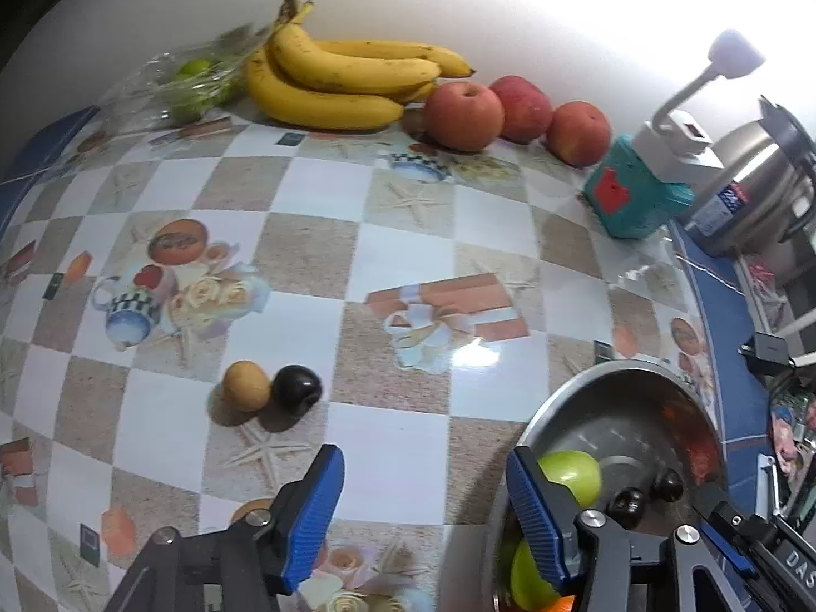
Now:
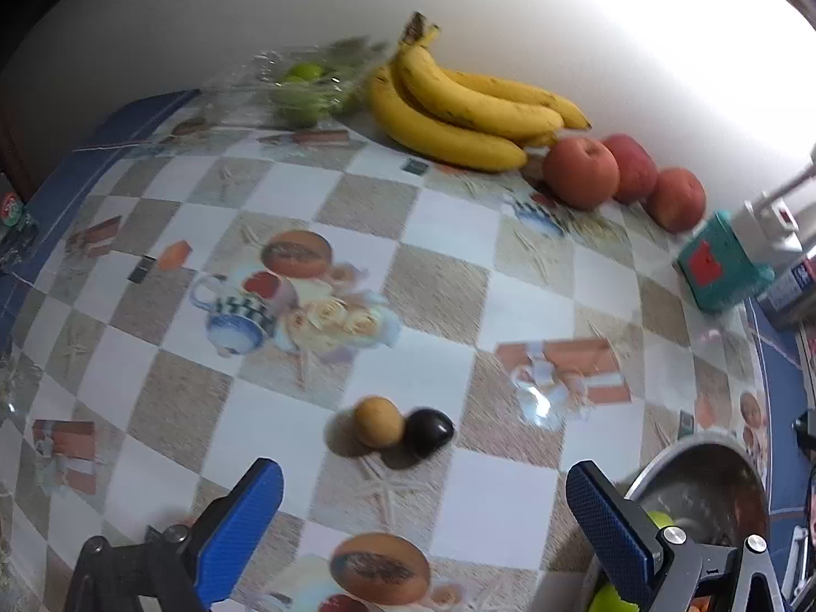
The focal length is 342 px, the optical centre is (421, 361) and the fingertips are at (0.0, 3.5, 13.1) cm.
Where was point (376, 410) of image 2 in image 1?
[239, 374]
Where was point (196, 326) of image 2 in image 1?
[98, 327]
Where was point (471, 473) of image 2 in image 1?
[351, 427]
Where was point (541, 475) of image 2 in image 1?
[429, 422]
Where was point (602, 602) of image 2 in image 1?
[521, 557]
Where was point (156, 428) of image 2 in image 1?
[74, 429]
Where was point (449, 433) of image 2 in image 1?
[315, 387]
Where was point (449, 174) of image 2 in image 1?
[324, 140]
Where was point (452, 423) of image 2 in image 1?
[318, 377]
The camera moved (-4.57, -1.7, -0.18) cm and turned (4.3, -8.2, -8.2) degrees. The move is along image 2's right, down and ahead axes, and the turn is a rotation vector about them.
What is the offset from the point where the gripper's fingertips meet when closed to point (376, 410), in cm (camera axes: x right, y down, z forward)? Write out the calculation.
Same point in image 1: (239, 374)
Lens distortion: too large to triangulate
Estimated depth ≈ 16.3 cm
Right of the camera = (x − centre x) × depth / focal length = (376 − 421) × 16.3 / 342 = -2.1 cm
Down from the camera = (y − centre y) × depth / focal length = (410 − 361) × 16.3 / 342 = 2.3 cm
From the fingertips = (right, down, depth) − fingertips = (-2.1, 2.3, 16.3) − (0.0, 3.5, 13.1) = (-2.1, -1.2, 3.2) cm
Is that point where the fingertips would close? no
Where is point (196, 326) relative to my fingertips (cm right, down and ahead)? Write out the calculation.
Same point in image 1: (98, 327)
Lens distortion: too large to triangulate
Estimated depth ≈ 18.7 cm
Right of the camera ≈ -14.6 cm
Down from the camera ≈ -2.3 cm
From the fingertips = (right, down, depth) − fingertips = (-14.6, -2.3, 18.7) − (0.0, 3.5, 13.1) = (-14.6, -5.8, 5.6) cm
Is that point where the fingertips would close? no
